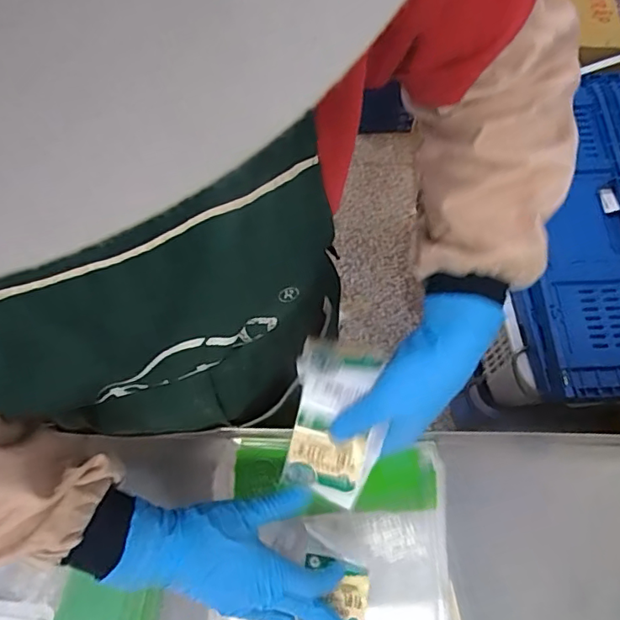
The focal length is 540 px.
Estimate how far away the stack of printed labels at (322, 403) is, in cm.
44.0
